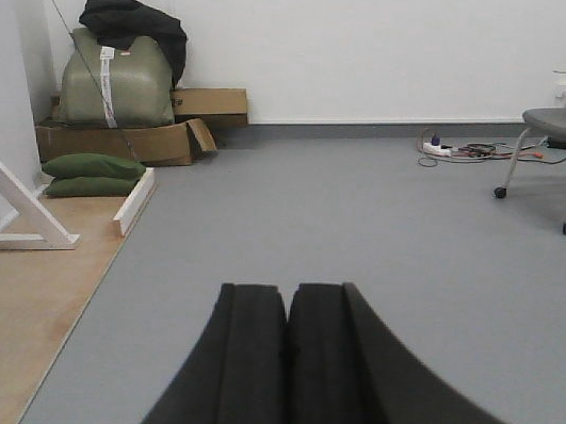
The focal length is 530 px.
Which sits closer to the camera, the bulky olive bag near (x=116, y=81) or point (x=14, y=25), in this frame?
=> point (x=14, y=25)
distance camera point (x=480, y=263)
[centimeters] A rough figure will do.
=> 202 centimeters
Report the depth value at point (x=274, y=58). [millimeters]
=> 3348 millimeters
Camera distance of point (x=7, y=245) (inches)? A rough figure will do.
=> 82 inches
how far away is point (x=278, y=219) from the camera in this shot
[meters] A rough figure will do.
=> 2.37 meters
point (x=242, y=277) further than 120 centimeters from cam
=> yes
